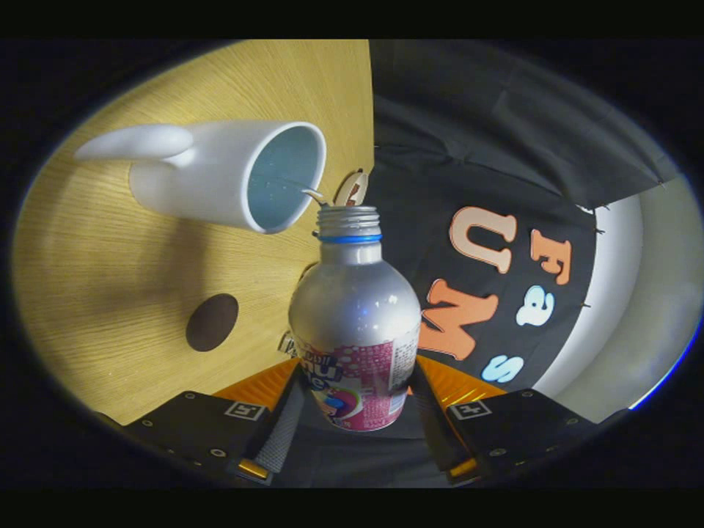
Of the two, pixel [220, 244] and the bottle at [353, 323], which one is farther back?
pixel [220, 244]

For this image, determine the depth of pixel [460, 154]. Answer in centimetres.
83.9

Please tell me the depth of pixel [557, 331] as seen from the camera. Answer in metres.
0.732

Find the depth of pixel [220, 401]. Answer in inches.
2.5

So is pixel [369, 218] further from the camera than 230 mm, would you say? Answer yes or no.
No.

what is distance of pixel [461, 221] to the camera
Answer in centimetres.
87.2

